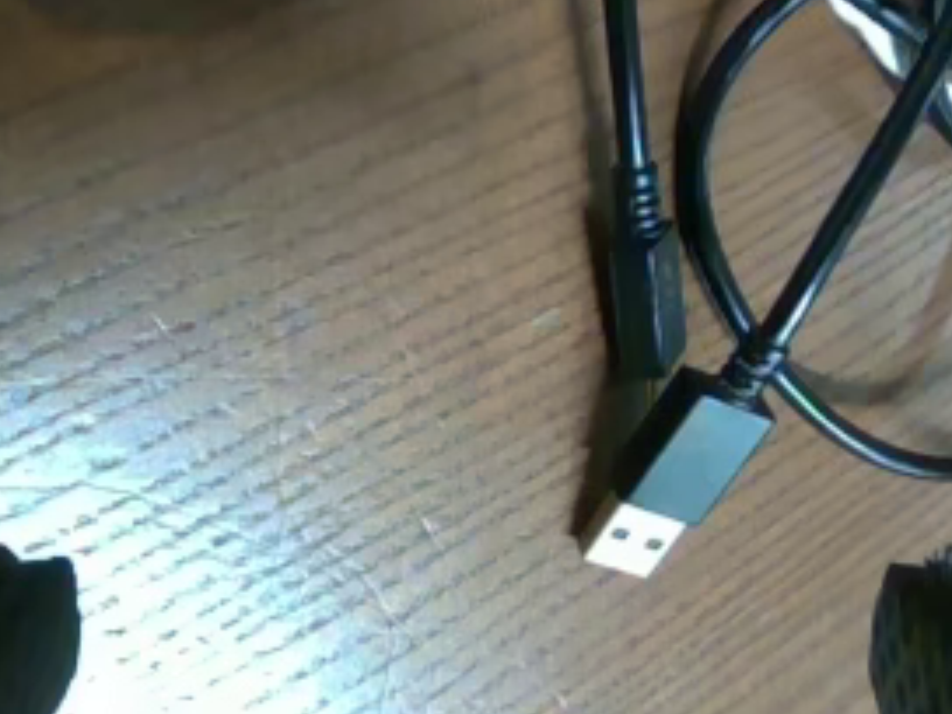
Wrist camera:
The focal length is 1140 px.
Prompt: What size is the plug at pixel (705,425) along its longest edge?
Response: 0.035 m

Prompt: How far is the plug at pixel (705,425) from where the picture was taken?
Response: 0.166 m

